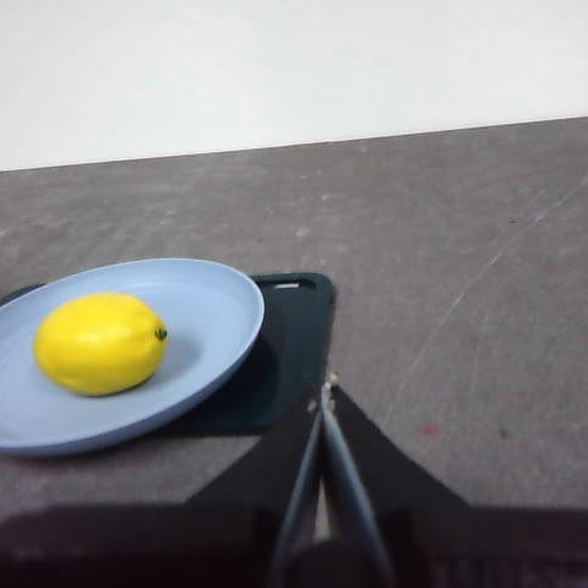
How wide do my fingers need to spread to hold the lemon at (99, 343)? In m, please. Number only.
0.074

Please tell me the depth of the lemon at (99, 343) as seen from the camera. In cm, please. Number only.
30.6

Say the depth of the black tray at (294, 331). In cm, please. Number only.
37.2

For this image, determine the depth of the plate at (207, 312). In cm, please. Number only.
38.8

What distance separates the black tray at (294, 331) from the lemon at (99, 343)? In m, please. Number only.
0.123

